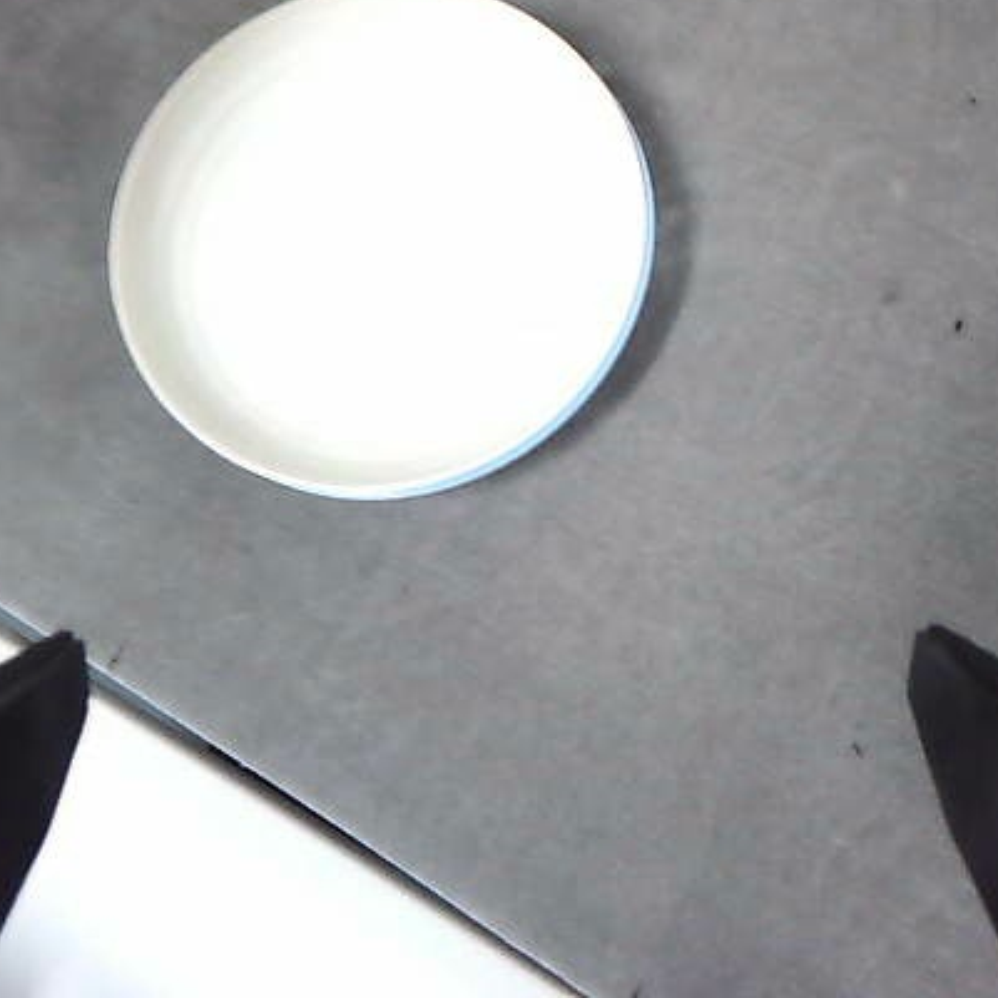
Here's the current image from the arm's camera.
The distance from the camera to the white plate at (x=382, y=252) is 443 millimeters.
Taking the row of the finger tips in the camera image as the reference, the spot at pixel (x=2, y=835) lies below it.
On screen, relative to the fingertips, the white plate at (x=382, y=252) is higher.
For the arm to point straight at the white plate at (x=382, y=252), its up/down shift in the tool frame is 35 millimeters down.
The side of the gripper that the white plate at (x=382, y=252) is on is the left.
